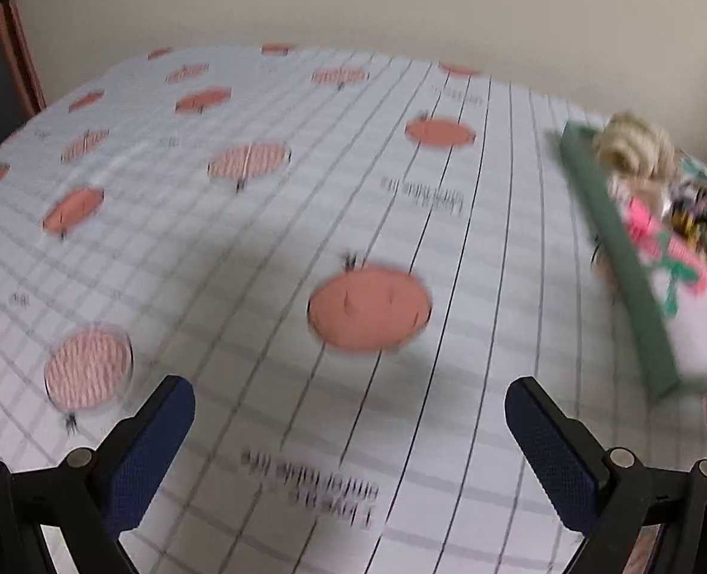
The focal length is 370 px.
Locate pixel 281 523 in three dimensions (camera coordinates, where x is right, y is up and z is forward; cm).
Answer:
(-3.1, -10.6, 13.9)

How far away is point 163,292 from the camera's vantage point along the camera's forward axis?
0.214 m

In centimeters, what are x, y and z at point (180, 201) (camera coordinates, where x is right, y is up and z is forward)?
(-13.9, 6.8, 26.7)

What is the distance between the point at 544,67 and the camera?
43.8 cm

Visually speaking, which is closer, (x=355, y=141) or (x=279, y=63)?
(x=355, y=141)

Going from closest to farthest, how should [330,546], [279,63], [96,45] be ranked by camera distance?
1. [330,546]
2. [279,63]
3. [96,45]

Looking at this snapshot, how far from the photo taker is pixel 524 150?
0.321 meters

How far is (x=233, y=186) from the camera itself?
0.907 feet

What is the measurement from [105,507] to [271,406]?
0.402ft

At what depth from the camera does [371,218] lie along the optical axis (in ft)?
0.830

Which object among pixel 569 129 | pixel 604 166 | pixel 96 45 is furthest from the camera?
pixel 96 45

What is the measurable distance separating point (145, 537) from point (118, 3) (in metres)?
1.043

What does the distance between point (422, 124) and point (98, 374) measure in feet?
1.147

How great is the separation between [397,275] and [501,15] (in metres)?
0.476

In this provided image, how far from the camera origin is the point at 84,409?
0.162 m

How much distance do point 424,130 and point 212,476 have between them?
0.333m

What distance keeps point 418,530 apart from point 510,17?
0.608 meters

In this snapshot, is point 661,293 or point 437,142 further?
point 437,142

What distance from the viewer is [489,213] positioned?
26.0 cm

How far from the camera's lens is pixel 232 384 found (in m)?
0.179

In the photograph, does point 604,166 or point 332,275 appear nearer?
point 332,275

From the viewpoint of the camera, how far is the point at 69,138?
36.1 centimetres

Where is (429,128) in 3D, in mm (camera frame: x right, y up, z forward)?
(76, 156, 336)
